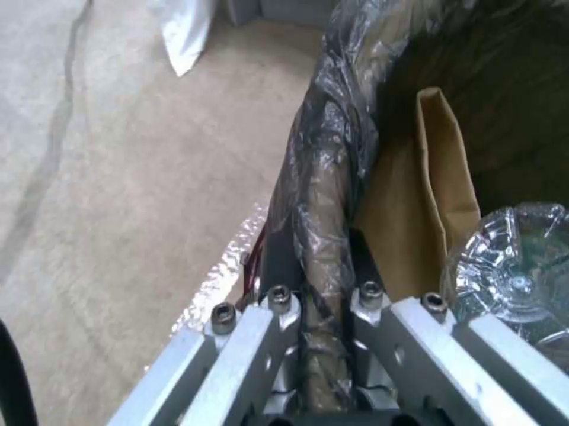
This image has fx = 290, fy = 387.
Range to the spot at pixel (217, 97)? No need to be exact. 0.73 m
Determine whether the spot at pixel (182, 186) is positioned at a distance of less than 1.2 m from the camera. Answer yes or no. yes
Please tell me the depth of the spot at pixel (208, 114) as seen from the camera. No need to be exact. 0.71 m
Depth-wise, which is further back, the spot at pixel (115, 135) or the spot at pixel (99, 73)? the spot at pixel (99, 73)
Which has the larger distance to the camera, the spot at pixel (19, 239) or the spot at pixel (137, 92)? the spot at pixel (137, 92)
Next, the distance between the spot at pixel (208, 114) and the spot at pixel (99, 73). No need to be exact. 0.35 m
